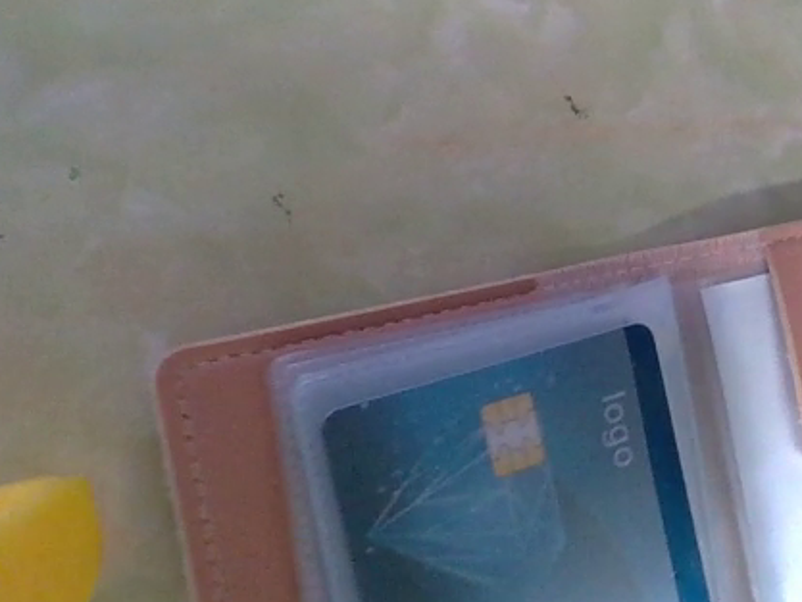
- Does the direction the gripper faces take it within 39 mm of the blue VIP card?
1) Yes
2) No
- 1) Yes
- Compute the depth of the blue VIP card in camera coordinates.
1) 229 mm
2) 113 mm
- 2) 113 mm
